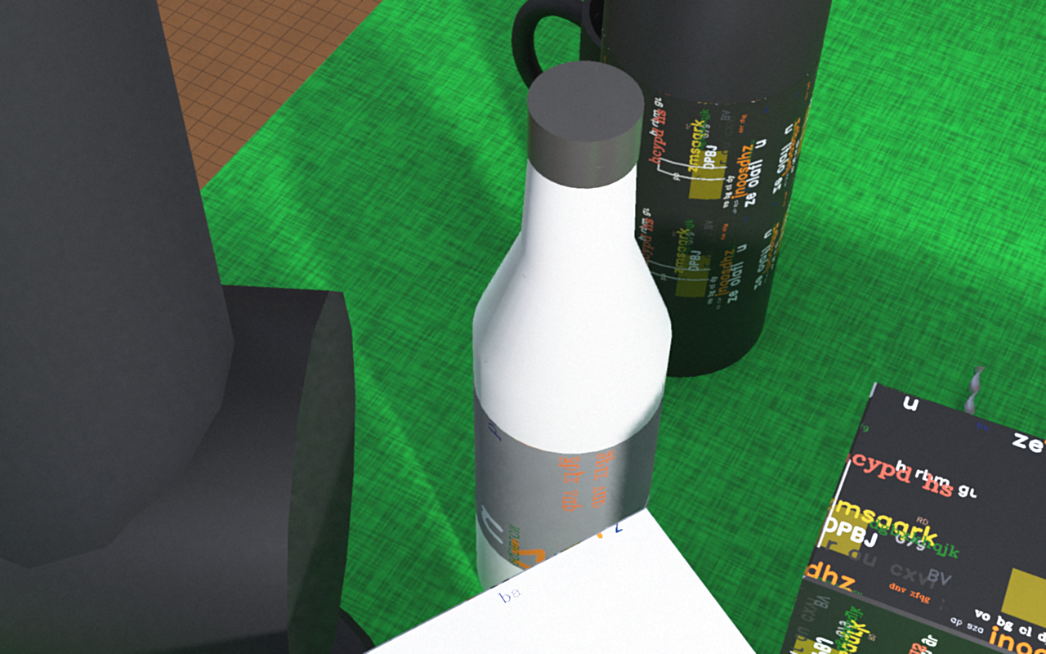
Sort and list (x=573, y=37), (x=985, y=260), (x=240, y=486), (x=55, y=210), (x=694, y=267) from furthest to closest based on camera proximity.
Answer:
(x=573, y=37), (x=985, y=260), (x=694, y=267), (x=240, y=486), (x=55, y=210)

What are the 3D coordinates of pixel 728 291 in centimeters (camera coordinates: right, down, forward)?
(7.8, -1.3, 60.1)

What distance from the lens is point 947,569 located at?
0.364m

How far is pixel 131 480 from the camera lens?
32.3 centimetres

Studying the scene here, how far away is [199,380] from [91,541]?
4.2cm

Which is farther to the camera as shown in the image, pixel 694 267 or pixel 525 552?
pixel 694 267

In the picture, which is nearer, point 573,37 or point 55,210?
point 55,210

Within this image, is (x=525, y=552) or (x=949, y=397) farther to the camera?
(x=949, y=397)

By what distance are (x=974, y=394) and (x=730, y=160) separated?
0.162 m

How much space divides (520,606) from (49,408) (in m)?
0.103

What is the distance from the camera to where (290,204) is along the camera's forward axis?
0.696 m

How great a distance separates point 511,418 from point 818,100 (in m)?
0.332

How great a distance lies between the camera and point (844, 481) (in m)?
0.379

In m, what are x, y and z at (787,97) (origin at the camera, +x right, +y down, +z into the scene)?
(0.089, -0.077, 0.531)

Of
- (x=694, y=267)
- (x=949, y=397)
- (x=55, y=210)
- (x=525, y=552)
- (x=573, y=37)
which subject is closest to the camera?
(x=55, y=210)

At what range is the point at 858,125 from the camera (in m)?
0.732

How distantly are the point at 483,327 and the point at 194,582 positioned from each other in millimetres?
154

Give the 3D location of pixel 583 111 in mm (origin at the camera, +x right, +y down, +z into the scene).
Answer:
(15, -55, 403)

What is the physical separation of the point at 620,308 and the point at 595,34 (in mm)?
213

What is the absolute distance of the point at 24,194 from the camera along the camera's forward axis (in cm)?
25.2

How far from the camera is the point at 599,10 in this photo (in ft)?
2.158

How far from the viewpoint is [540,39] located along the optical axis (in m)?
0.766

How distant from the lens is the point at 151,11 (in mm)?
267
